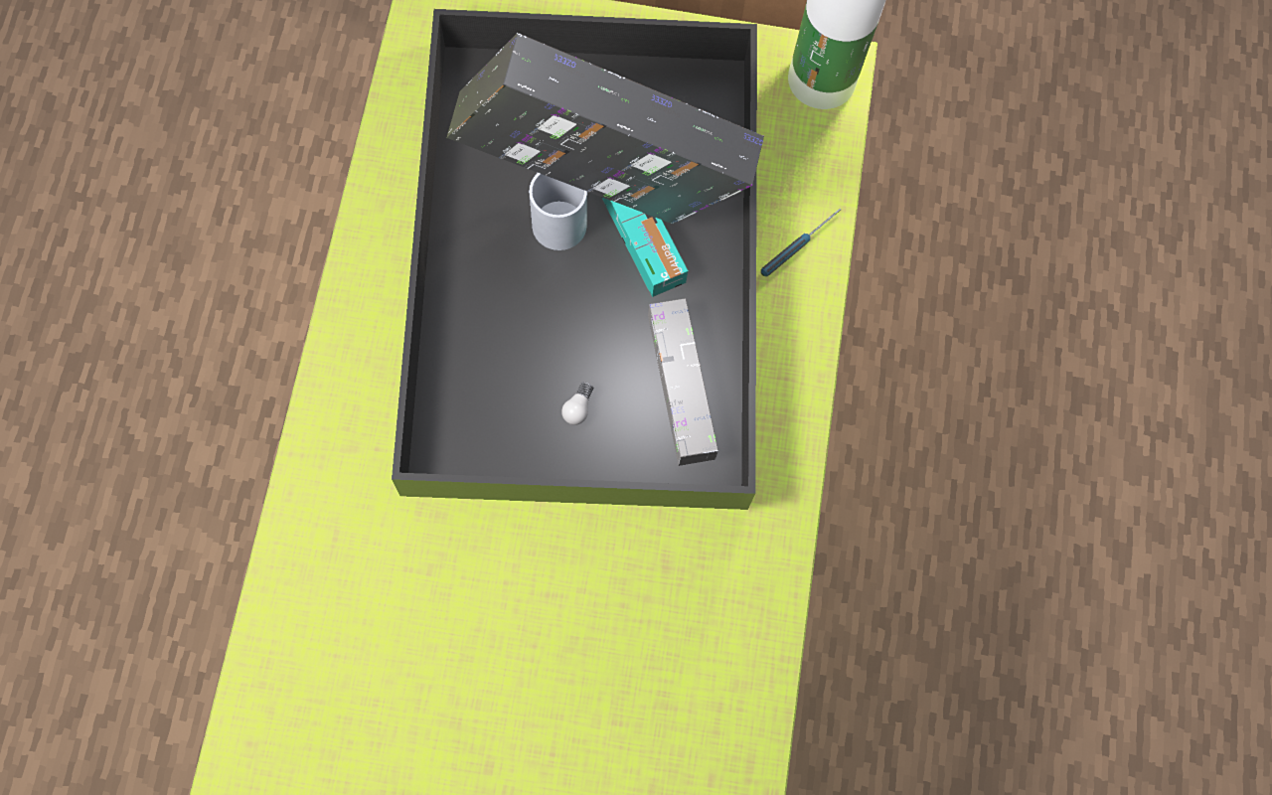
**Question:** Can you tell me which is farther away, the screwdriver at <791, 249> or the box at <602, 132>?
**Answer:** the screwdriver

**Question:** Can you tell me which is farther away, the spot at pixel <862, 252> or the bulb at <577, 404>?
**Answer:** the spot at pixel <862, 252>

**Question:** Can you tell me which is farther away, the spot at pixel <216, 425> or the spot at pixel <591, 343>?
**Answer:** the spot at pixel <216, 425>

**Question:** Can you tell me which is farther away, the spot at pixel <1244, 142> or the spot at pixel <558, 378>?
**Answer:** the spot at pixel <1244, 142>

**Question:** Camera distance of the spot at pixel <479, 420>?
**Answer:** 1.62 m

